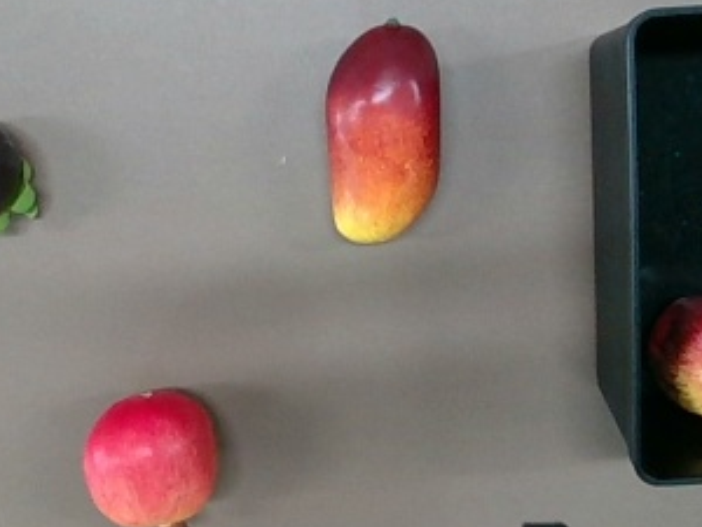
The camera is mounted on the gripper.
Taking the red pomegranate as the fixed target, in which direction, right or left, must the red-orange mango travel within the frame? Left
The red pomegranate doesn't move. Which direction in the frame, up or down, does the red-orange mango have to travel to reach it? Down
Is the red-orange mango too wide to fit in the gripper, which opens to 3 inches? Reply YES or NO. NO
